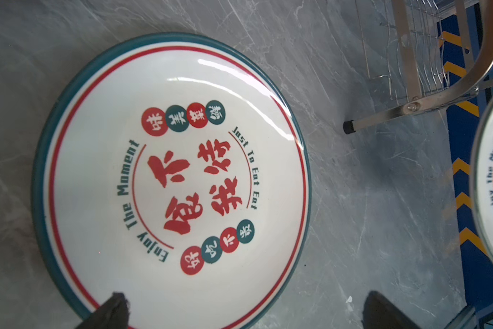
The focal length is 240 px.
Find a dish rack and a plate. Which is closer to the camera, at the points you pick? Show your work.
Dish rack: pixel (422, 36), depth ~ 54.5 cm
Plate: pixel (171, 185), depth ~ 16.5 cm
Comparison: 16.5 < 54.5
Answer: plate
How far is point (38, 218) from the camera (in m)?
0.111
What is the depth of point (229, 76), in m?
0.187
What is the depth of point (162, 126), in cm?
16.5
